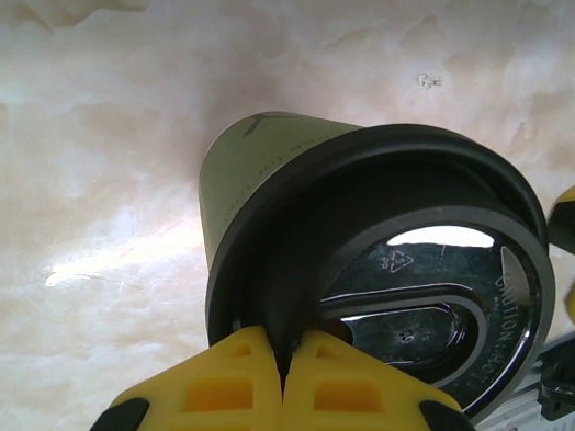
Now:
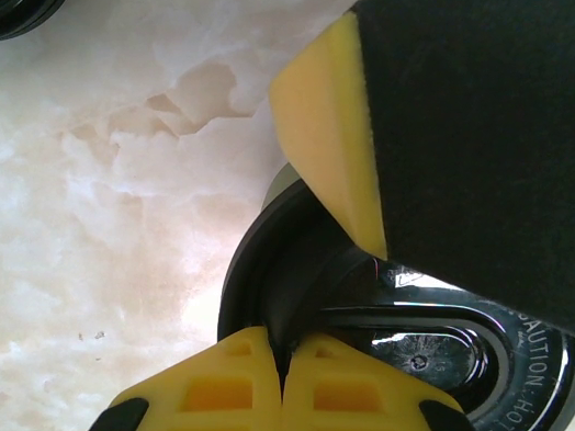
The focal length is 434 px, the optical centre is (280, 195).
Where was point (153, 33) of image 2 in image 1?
out of view
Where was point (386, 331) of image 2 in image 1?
moved
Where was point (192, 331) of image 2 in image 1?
[80, 265]
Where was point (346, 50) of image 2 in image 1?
moved
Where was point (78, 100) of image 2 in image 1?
out of view
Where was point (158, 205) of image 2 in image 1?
[29, 114]
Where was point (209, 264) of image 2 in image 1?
[95, 187]
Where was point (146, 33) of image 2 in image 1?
out of view
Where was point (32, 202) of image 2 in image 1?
out of view
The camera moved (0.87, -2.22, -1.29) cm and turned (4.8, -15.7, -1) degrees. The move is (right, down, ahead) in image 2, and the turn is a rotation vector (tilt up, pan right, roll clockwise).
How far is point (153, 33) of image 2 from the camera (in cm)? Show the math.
In image 1: out of view, so can't triangulate
Depth by eye ≈ 18.1 cm
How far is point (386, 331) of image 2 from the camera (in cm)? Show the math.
In image 1: it moved, so can't triangulate
Depth by eye ≈ 9.4 cm
